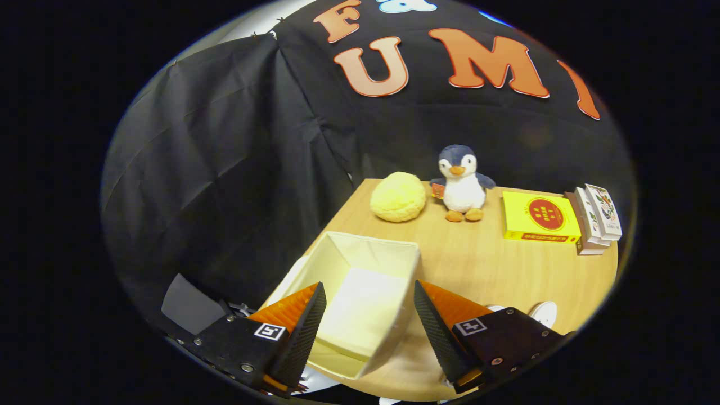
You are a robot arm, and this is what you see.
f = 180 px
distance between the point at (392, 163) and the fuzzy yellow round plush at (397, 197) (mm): 477
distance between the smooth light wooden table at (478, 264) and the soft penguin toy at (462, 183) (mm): 235
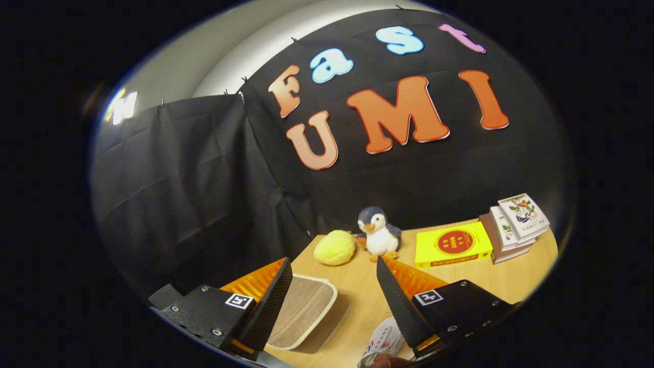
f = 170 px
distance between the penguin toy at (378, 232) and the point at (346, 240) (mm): 133
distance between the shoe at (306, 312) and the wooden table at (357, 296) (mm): 170
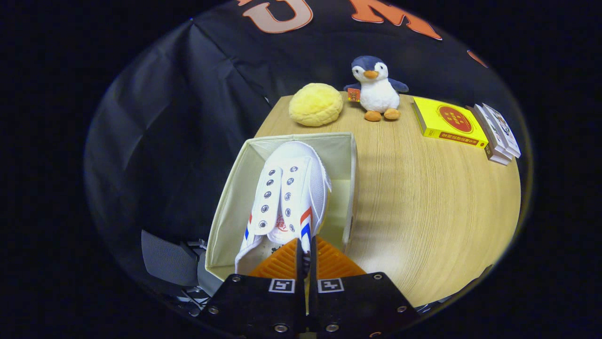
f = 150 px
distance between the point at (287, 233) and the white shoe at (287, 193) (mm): 47
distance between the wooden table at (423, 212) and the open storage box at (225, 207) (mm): 374
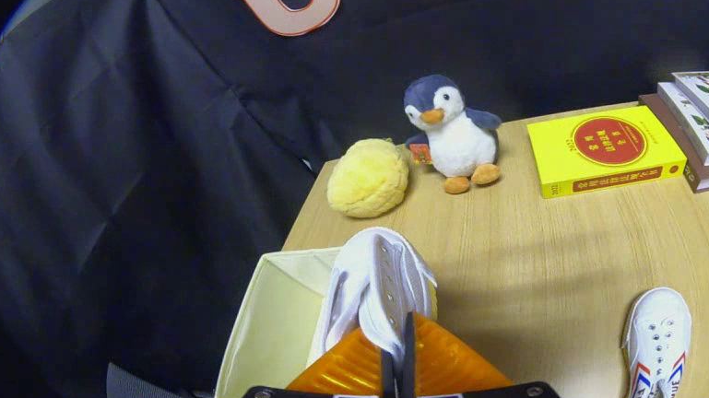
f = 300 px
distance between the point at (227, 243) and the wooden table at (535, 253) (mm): 980
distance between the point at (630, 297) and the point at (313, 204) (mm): 680
